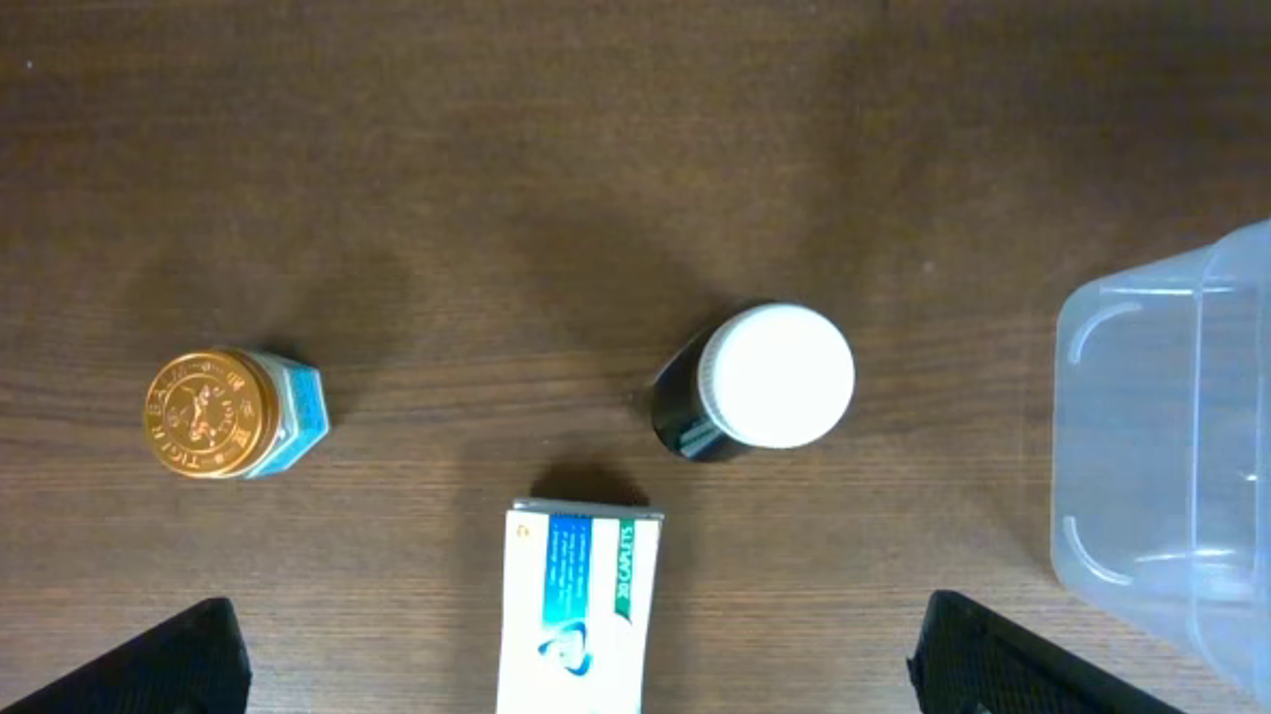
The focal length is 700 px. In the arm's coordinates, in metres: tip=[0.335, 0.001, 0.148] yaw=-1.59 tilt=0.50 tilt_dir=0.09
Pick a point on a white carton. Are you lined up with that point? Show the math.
White carton: pixel (577, 545)
Spot straight below the gripper: (607, 508)
Error right in the image ≈ -0.010 m
Error up in the image ≈ -0.011 m
Image right, in the arm's axes = (cos(yaw), sin(yaw)) = (cos(-1.59), sin(-1.59)) = (-0.019, -1.000)
Image up, in the arm's axes = (-sin(yaw), cos(yaw)) = (1.000, -0.019)
Move = error right × image right + error up × image up = -0.010 × (-0.019, -1.000) + (-0.011) × (1.000, -0.019) = (-0.011, 0.010) m
Goal = tip + move = (0.335, 0.001) + (-0.011, 0.010) = (0.324, 0.011) m
Distance to move = √((-0.011)² + 0.010²) = 0.015 m
Lined up (within 0.02 m)? 0.015 < 0.02, so yes
